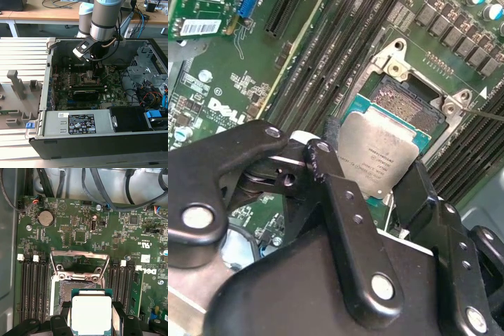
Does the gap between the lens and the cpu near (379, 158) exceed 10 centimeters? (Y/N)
Y
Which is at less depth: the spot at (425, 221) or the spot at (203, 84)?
the spot at (425, 221)
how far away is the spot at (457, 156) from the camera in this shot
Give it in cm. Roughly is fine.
20 centimeters
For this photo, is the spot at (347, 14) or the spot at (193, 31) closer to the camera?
the spot at (193, 31)
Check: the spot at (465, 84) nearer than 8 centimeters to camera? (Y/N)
N
